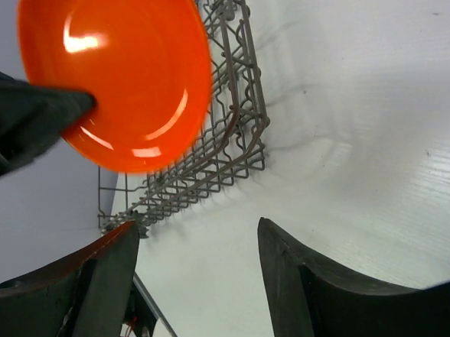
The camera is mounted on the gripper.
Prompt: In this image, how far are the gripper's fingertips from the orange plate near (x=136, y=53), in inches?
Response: That's about 5.1 inches.

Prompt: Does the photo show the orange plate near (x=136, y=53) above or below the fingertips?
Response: The orange plate near (x=136, y=53) appears above the fingertips in the photo.

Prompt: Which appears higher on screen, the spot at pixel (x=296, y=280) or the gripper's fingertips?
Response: The gripper's fingertips are higher in the photo.

